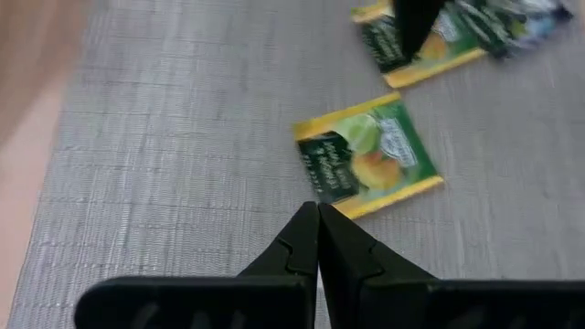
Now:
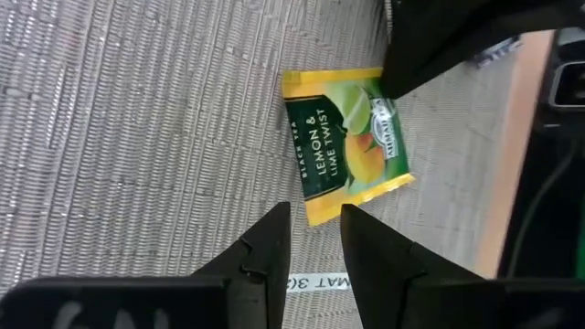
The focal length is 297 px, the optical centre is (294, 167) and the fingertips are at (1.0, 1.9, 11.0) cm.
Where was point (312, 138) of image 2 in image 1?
[323, 163]
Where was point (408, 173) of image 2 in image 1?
[435, 175]
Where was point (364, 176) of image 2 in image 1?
[379, 185]
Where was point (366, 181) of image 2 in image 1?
[383, 189]
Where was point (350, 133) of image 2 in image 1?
[358, 153]
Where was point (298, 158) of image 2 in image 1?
[313, 179]
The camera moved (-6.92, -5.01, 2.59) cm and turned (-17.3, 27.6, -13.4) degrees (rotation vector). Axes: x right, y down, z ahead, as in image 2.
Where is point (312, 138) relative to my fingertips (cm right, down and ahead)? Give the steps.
Match in image 1: (323, 163)
Lens distortion: small
With the camera's turn undone = (323, 163) rotated by (17.3, -27.6, 13.4) degrees = (184, 55)
Shift in x = 184 - 312 = -128 px
Pixels from centre = 184 - 294 = -110 px
Depth = (focal length * move right - pixels from centre * move ahead) / shift = (297 * (-6.92) - (-110) * 2.59) / (-128) = (-2055.24 - (-284.9)) / (-128) = -1770.34 / (-128) = 13.8 cm
Right of the camera = (x - centre x) * depth / focal length = (312 - 294) * 13.8 / 297 = 0.8 cm
Down from the camera = (y - centre y) * depth / focal length = (138 - 167) * 13.8 / 297 = -1.3 cm
From the fingertips = (right, down, depth) - fingertips = (0.8, -1.3, 13.8) - (1.0, 1.9, 11.0) = (-0.2, -3.2, 2.8) cm
Between the fingers? no
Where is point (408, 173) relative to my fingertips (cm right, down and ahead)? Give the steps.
Match in image 1: (435, 175)
Lens distortion: small
With the camera's turn undone = (435, 175) rotated by (17.3, -27.6, 13.4) degrees = (289, 100)
Shift in x = 289 - 408 = -119 px
Pixels from centre = 289 - 294 = -5 px
Depth = (focal length * move right - pixels from centre * move ahead) / shift = (297 * (-6.92) - (-5) * 2.59) / (-119) = (-2055.24 - (-12.95)) / (-119) = -2042.29 / (-119) = 17.2 cm
Right of the camera = (x - centre x) * depth / focal length = (408 - 294) * 17.2 / 297 = 6.6 cm
Down from the camera = (y - centre y) * depth / focal length = (173 - 167) * 17.2 / 297 = 0.3 cm
From the fingertips = (right, down, depth) - fingertips = (6.6, 0.3, 17.2) - (1.0, 1.9, 11.0) = (5.6, -1.6, 6.2) cm
Between the fingers? no
